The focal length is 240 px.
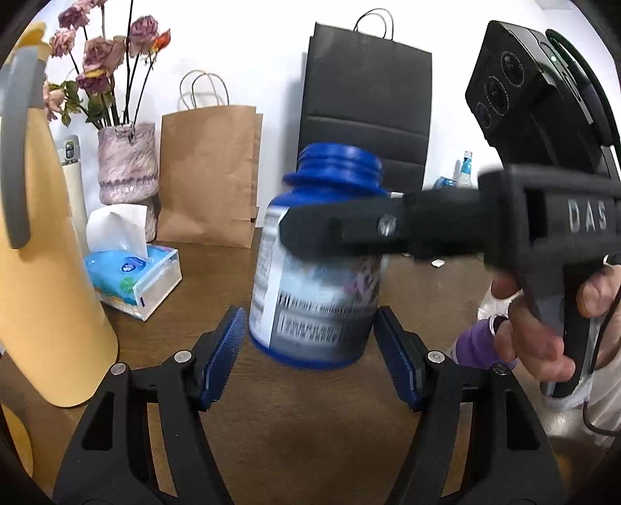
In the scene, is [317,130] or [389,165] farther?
[389,165]

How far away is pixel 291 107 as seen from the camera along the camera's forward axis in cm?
44.1

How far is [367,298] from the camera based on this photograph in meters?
0.095

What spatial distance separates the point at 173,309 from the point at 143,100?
16.98 inches

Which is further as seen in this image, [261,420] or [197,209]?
[197,209]

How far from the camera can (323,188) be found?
0.095 meters

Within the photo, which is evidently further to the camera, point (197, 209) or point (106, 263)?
point (197, 209)

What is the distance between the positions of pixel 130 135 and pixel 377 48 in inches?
18.18

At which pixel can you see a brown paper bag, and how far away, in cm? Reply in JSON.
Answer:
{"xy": [209, 175], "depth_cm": 39.5}

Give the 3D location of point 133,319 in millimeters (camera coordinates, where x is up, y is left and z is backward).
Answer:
(-90, 216, -227)

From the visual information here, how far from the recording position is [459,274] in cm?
41.9

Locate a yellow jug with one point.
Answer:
(42,272)

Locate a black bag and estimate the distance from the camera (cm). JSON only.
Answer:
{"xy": [365, 97], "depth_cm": 35.6}

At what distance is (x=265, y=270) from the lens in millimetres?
98

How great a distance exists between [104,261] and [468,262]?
0.685 m

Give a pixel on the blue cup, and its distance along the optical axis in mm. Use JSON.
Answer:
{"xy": [318, 303], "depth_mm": 88}

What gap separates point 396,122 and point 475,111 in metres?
0.306

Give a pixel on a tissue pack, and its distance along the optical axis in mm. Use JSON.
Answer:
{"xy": [131, 276], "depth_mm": 218}

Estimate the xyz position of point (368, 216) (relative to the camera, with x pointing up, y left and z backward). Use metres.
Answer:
(0.009, -0.018, -0.069)

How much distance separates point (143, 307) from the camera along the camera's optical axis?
0.742 ft

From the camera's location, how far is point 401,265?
432 mm

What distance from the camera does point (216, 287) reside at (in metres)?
0.316

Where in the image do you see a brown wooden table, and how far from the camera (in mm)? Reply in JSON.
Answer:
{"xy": [202, 280], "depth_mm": 326}
